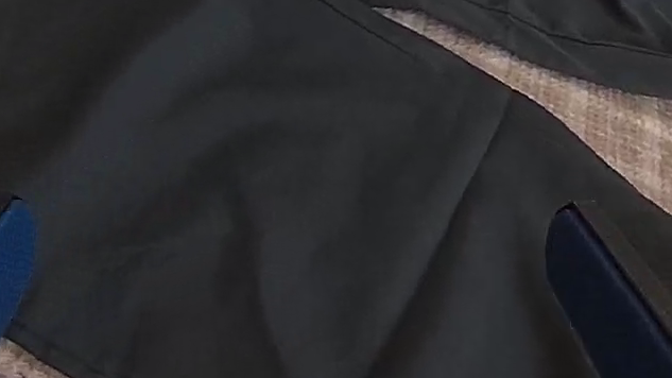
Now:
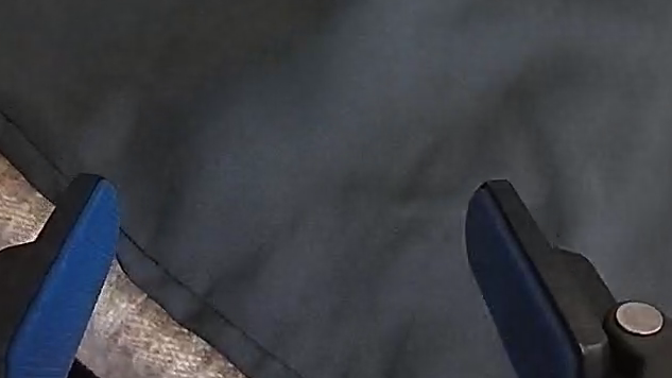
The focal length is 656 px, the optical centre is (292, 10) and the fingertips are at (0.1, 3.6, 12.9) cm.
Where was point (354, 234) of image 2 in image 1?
[98, 266]
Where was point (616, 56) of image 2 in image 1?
[302, 119]
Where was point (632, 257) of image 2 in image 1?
[312, 264]
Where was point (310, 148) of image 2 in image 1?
[65, 216]
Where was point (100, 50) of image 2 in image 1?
out of view
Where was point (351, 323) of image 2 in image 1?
[103, 324]
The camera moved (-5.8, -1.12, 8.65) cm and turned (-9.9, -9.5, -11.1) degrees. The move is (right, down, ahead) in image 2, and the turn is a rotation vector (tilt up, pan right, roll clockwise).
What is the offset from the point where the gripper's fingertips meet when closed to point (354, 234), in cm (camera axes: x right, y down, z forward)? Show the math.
In image 1: (98, 266)
Lens distortion: too large to triangulate
Depth by eye ≈ 14.6 cm
Right of the camera ≈ 1.4 cm
Down from the camera ≈ 5.2 cm
Offset = (right, down, depth) - fingertips = (1.4, 5.2, 14.6) - (0.1, 3.6, 12.9) = (1.3, 1.6, 1.7) cm
Between the fingers? no
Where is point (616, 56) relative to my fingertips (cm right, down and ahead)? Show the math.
In image 1: (302, 119)
Lens distortion: too large to triangulate
Depth by eye ≈ 18.9 cm
Right of the camera ≈ 10.2 cm
Down from the camera ≈ 1.5 cm
Offset = (right, down, depth) - fingertips = (10.2, 1.5, 18.9) - (0.1, 3.6, 12.9) = (10.1, -2.1, 6.0) cm
Between the fingers? no
